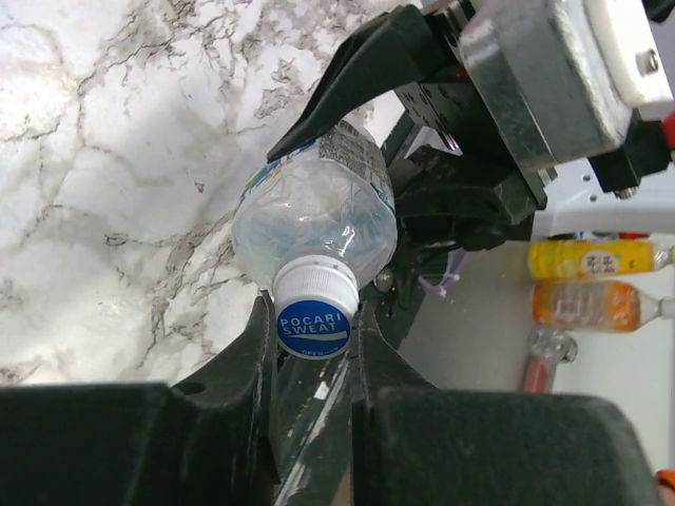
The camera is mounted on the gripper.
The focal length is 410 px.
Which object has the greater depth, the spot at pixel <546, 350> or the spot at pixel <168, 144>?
spot at pixel <546, 350>
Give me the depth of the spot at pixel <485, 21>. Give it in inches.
4
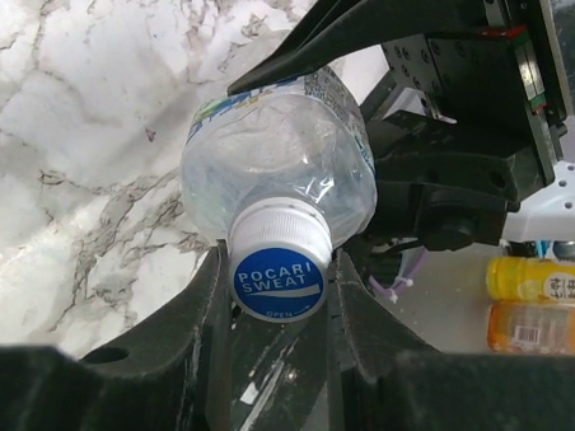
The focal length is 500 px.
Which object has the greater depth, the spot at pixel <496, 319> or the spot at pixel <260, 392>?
spot at pixel <496, 319>
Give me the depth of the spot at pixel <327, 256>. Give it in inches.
6
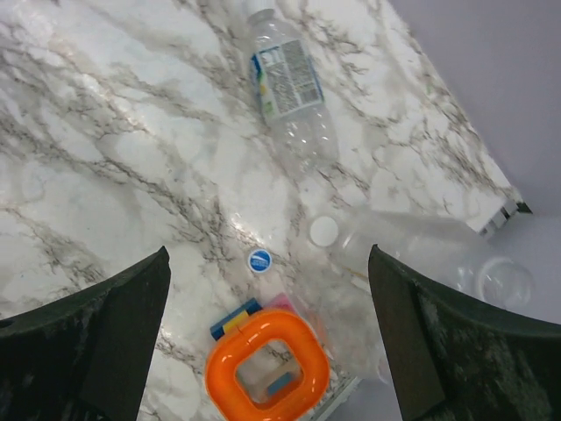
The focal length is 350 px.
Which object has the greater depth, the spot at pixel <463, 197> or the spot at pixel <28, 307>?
spot at pixel <463, 197>
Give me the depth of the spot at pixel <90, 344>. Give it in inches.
3
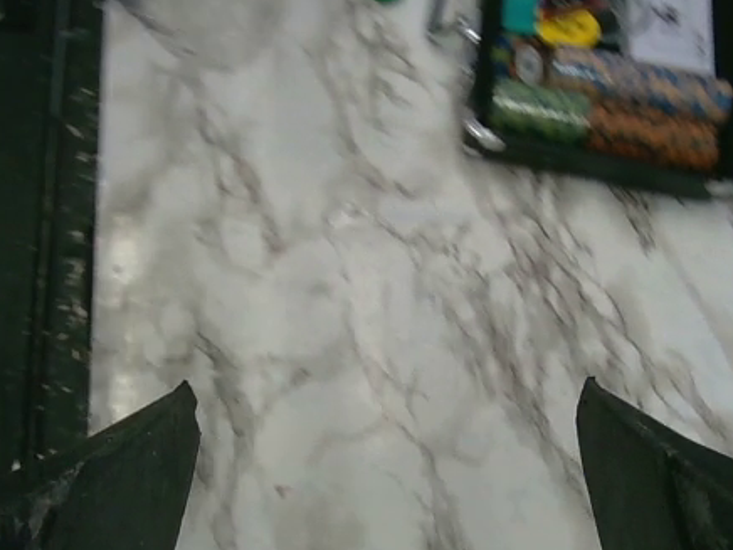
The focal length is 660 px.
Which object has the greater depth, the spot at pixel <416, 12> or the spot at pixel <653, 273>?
spot at pixel <416, 12>
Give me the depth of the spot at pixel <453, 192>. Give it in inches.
19
